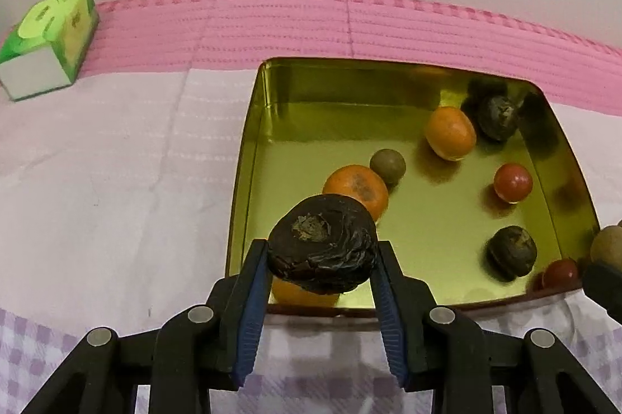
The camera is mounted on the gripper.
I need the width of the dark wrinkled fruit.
The estimated width of the dark wrinkled fruit is 3.6 cm.
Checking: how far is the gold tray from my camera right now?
The depth of the gold tray is 23.1 cm.
